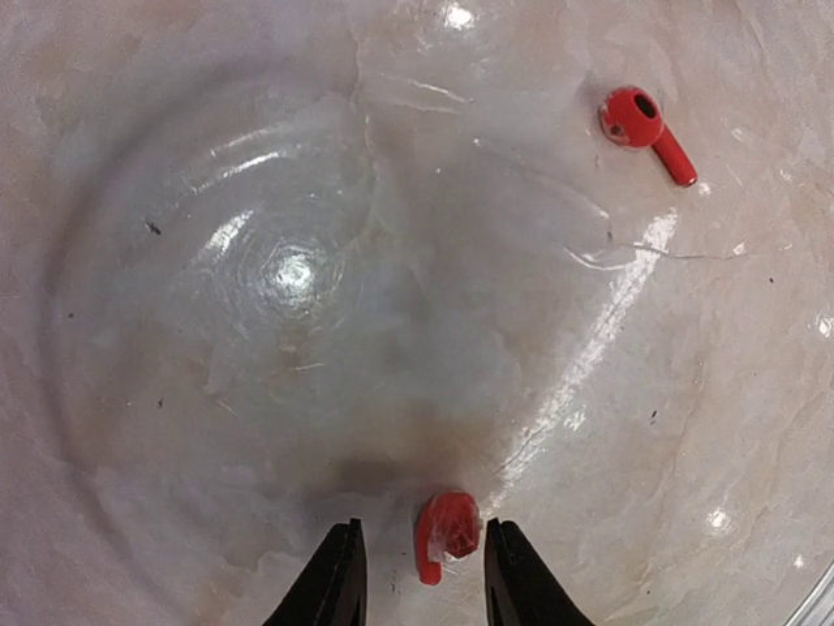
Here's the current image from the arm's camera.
The red earbud seen at x=630, y=114: offset from the fingertips, in the hand frame? In meters, please. right: 0.047 / up: 0.088 / forward: 0.039
